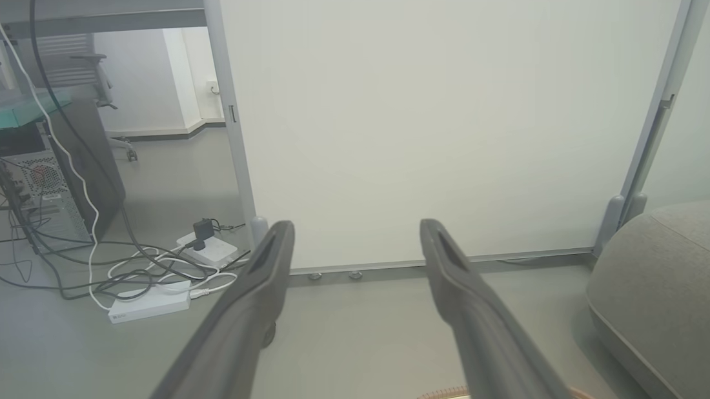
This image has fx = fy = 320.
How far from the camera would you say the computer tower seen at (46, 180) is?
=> Around 1.005 m.
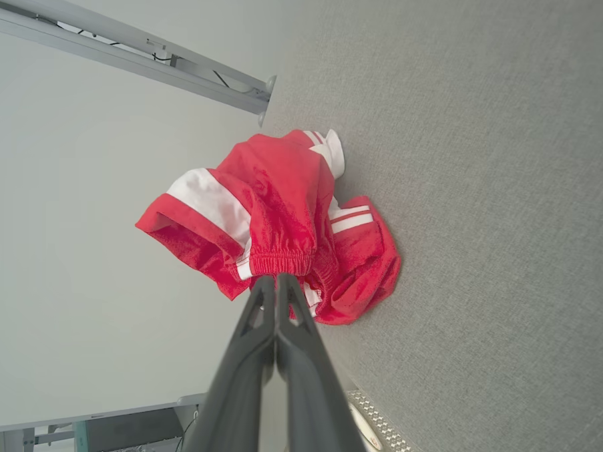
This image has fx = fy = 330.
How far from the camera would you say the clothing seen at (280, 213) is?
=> Around 0.245 m.
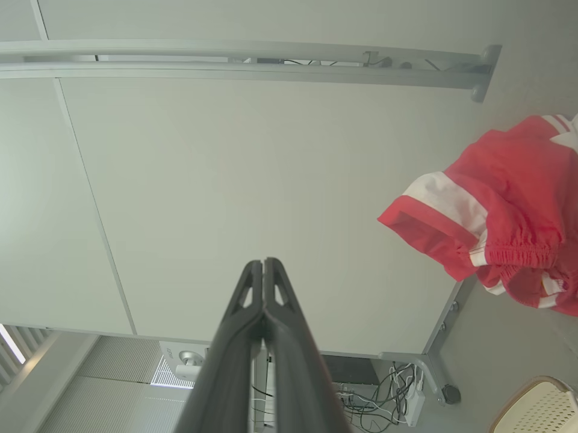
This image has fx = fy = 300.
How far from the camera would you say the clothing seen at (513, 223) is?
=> Around 0.250 m.
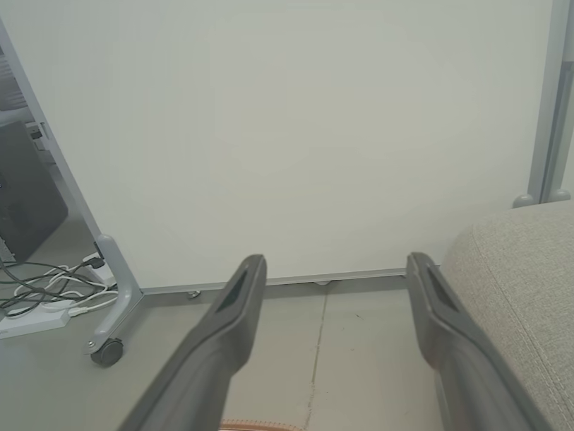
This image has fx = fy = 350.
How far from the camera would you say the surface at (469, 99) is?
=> Around 0.607 m.
